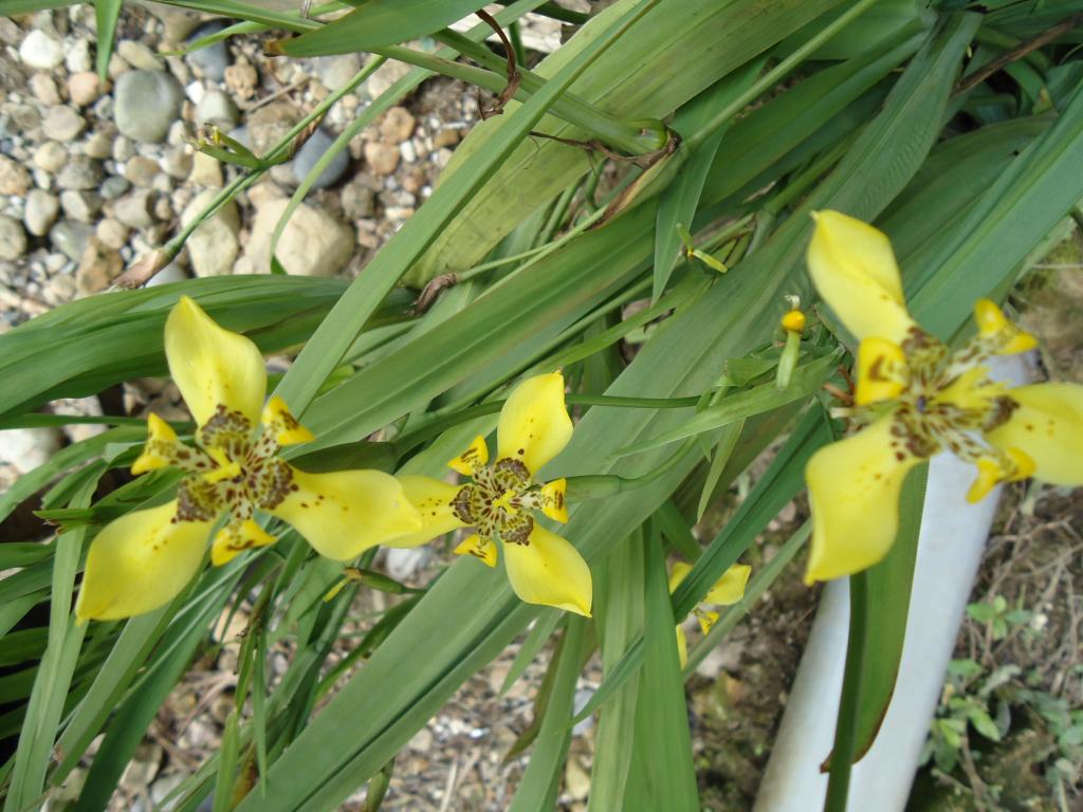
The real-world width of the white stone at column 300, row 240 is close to 3.2 cm.
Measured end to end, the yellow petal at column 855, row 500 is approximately 2.7 cm.
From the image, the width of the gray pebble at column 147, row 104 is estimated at 3.1 cm.
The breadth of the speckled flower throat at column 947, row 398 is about 3.8 cm.
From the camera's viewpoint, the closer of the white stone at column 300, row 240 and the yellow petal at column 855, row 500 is the yellow petal.
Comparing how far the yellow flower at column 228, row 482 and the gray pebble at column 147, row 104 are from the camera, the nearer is the yellow flower.
